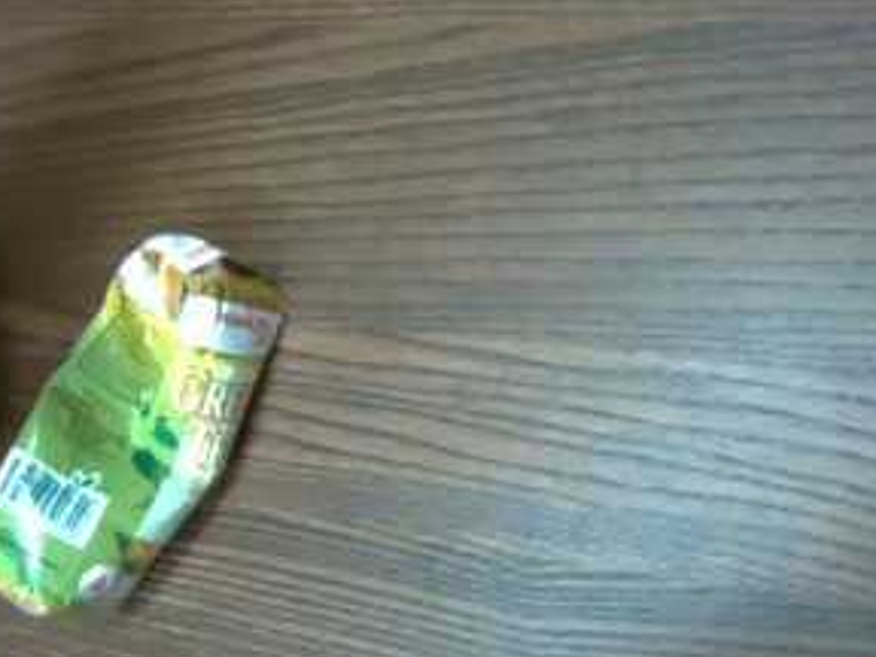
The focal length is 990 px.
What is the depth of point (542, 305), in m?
0.344
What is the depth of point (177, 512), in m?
0.345
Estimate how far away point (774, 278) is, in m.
0.324
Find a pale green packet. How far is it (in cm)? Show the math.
Position in the image: (120, 454)
Edges: (23, 608), (235, 263)
Size in the image = sqrt((235 - 23)**2 + (608 - 263)**2) = 405 px
Real size ~ 13.1 cm
Depth = focal length * real size / size in the image = 990 * 13.1 / 405 = 32.0 cm
